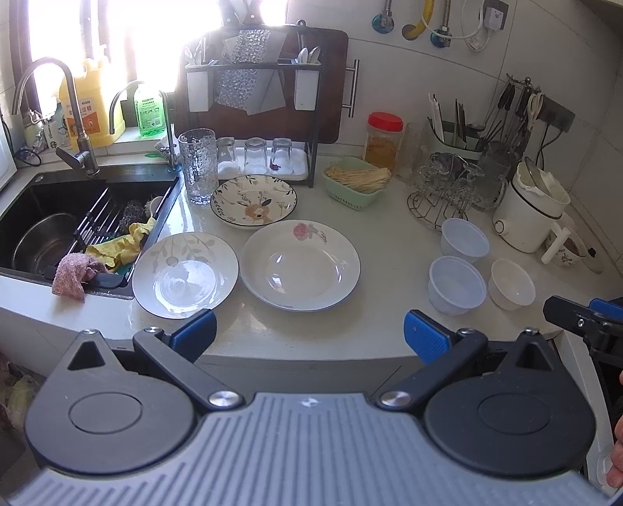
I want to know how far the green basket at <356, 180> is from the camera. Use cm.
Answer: 62.9 cm
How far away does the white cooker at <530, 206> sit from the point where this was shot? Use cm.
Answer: 54.0 cm
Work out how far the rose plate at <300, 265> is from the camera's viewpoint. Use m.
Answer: 0.512 m
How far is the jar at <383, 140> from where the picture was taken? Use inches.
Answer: 27.1 in
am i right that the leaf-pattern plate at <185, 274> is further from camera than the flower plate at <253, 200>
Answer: No
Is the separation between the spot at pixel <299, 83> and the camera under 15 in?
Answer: No
